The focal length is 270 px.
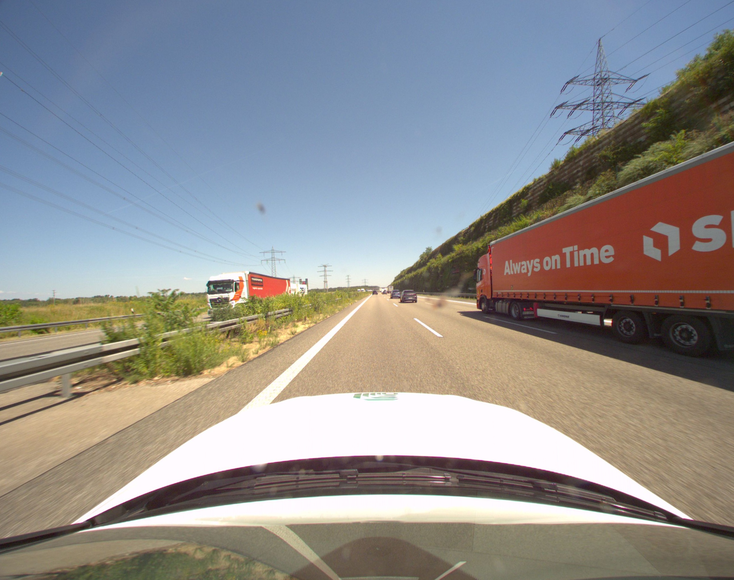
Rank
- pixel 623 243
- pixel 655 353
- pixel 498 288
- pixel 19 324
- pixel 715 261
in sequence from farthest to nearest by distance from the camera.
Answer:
pixel 19 324, pixel 498 288, pixel 623 243, pixel 655 353, pixel 715 261

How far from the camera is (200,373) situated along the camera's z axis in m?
5.23

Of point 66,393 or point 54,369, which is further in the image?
point 66,393

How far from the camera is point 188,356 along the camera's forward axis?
5.22 meters

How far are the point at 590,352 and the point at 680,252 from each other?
8.99 ft

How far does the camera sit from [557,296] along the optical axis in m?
9.77

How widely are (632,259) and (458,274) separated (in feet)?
163

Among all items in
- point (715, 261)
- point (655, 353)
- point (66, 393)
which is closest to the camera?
point (66, 393)

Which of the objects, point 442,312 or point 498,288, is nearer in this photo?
point 498,288

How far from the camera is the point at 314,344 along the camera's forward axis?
312 inches

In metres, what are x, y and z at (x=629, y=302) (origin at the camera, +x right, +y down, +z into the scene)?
(6.54, 0.37, 6.99)

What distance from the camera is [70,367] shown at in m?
4.05

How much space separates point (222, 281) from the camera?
2526cm

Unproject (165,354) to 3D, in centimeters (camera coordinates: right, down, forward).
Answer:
(-401, 128, 533)

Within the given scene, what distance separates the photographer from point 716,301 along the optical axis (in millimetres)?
5224

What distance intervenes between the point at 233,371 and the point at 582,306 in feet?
34.1

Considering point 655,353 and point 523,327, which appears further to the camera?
point 523,327

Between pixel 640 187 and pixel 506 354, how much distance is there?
5.17 metres

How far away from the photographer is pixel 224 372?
206 inches

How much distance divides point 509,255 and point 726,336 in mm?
8346

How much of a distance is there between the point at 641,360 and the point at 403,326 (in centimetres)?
731

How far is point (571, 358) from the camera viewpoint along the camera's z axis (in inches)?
223

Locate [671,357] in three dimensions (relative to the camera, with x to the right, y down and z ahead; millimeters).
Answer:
(6184, 1402, 5670)
